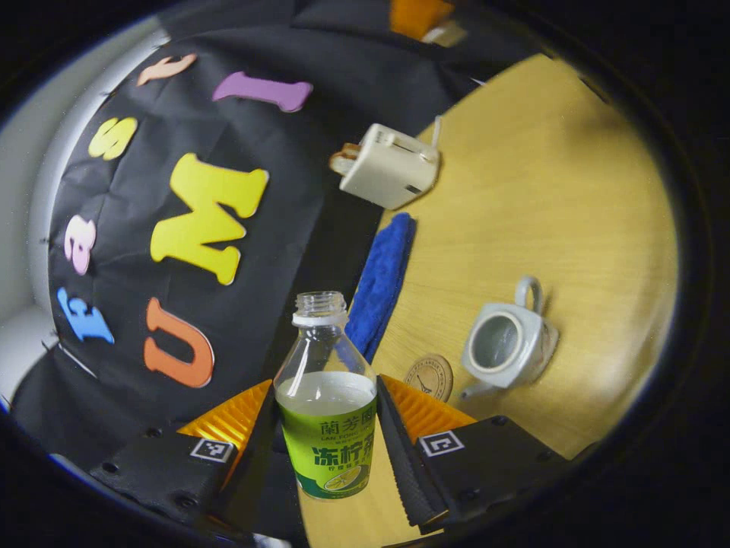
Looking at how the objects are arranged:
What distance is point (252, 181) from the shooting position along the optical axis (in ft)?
1.674

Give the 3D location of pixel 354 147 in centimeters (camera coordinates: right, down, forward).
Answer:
(-1.0, -30.3, 44.6)

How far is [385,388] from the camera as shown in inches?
4.81

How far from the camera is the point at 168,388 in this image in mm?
497

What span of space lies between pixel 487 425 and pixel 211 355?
0.691 m

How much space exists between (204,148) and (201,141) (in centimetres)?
3.1

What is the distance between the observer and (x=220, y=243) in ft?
1.665

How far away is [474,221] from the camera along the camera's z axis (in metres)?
0.338

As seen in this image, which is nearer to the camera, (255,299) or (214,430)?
(214,430)

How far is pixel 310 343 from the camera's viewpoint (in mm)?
118

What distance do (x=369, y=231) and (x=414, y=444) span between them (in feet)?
1.937

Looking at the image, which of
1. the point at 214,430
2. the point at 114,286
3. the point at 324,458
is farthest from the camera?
the point at 114,286

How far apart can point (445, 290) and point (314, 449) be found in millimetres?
305

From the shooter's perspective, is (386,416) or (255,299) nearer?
(386,416)

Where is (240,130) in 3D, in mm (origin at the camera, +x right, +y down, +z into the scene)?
(-309, -445, 474)

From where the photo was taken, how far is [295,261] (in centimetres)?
55.9

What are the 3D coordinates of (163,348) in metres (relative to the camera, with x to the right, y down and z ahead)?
(-0.591, 0.262, 0.503)

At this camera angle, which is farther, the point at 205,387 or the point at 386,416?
the point at 205,387

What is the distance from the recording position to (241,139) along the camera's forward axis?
48.2cm

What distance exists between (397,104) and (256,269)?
0.671 meters

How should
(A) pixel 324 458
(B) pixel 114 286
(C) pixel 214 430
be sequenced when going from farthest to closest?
(B) pixel 114 286
(A) pixel 324 458
(C) pixel 214 430

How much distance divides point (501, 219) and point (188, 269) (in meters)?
0.674

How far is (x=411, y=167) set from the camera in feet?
1.300
